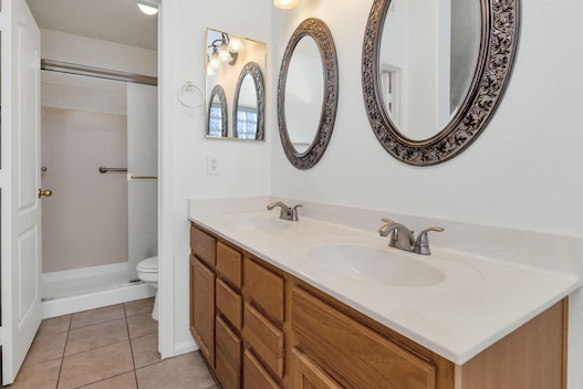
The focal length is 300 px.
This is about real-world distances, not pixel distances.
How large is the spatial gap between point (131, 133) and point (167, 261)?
5.04ft

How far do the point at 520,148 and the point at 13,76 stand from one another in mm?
2139

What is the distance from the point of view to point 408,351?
544 mm

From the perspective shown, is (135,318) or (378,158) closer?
(378,158)

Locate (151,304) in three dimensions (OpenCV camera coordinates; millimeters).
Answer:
(-1139, 881, 2371)

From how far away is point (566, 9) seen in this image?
29.1 inches

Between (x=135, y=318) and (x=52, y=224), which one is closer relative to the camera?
(x=135, y=318)

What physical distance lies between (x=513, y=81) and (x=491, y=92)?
0.18 ft

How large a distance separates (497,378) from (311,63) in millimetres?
1464

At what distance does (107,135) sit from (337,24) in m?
2.54

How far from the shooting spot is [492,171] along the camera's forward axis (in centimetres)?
90

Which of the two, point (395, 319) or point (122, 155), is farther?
point (122, 155)

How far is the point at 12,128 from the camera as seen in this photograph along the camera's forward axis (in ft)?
4.56

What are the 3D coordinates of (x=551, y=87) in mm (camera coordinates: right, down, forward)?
(659, -274, 775)

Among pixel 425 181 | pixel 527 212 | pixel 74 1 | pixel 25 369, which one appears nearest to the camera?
pixel 527 212

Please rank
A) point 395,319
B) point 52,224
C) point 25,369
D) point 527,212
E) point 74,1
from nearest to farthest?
point 395,319 → point 527,212 → point 25,369 → point 74,1 → point 52,224

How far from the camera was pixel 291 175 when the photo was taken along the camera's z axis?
5.75 ft

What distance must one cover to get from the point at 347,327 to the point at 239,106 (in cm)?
149

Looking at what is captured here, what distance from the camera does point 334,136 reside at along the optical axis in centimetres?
144

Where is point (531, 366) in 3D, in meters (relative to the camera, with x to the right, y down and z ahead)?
(0.51, 0.37, 0.68)

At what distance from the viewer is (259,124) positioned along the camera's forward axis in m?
1.88

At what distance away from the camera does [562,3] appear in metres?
0.75

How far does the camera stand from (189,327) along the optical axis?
173 centimetres
